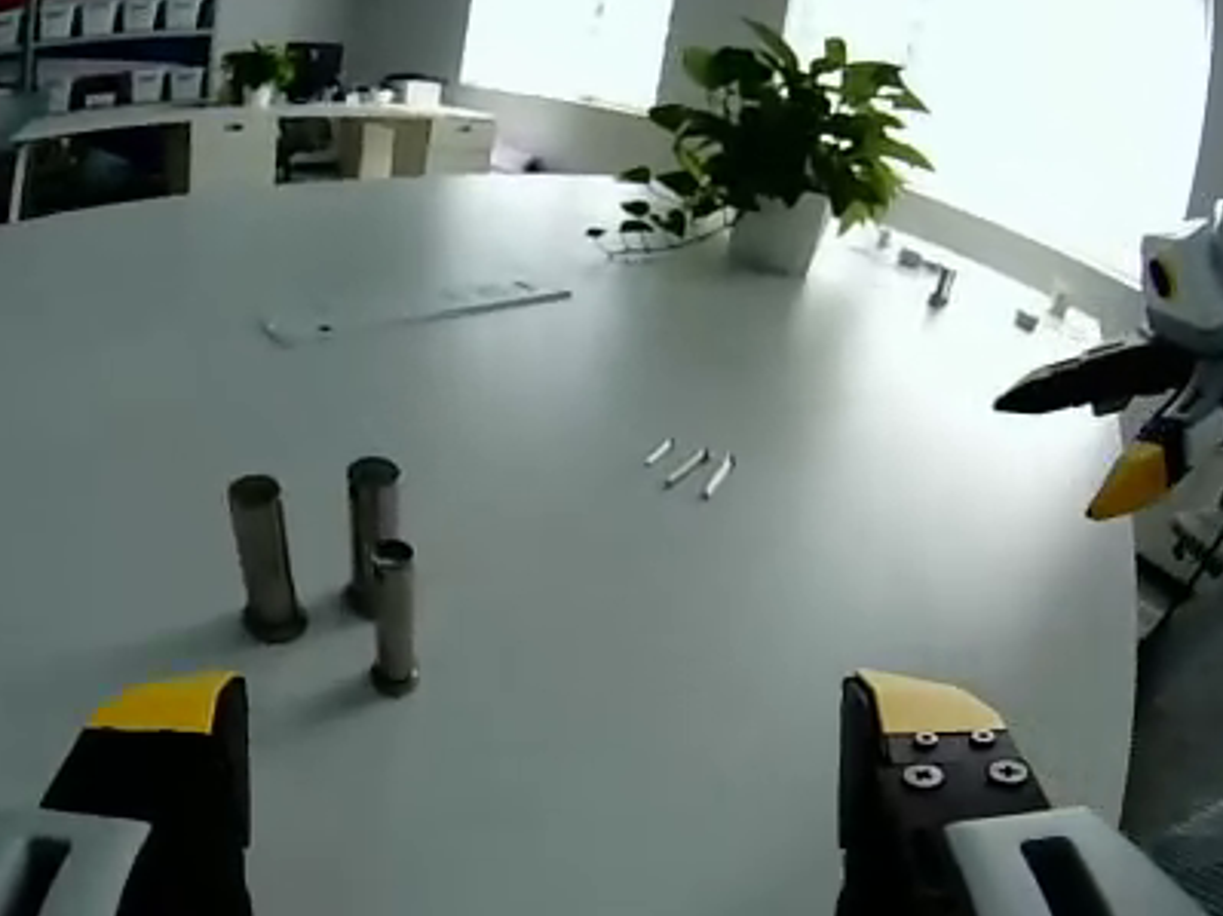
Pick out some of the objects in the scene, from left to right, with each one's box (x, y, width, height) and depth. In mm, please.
- white desk: [12, 104, 485, 86]; 2485 mm
- white storage bin: [40, 0, 37, 40]; 3199 mm
- white storage bin: [80, 0, 40, 37]; 3383 mm
- potted green plant: [221, 43, 73, 64]; 2764 mm
- metal cylinder: [227, 475, 80, 168]; 220 mm
- metal cylinder: [343, 456, 59, 163]; 220 mm
- metal cylinder: [371, 539, 49, 156]; 211 mm
- potted green plant: [616, 21, 316, 255]; 779 mm

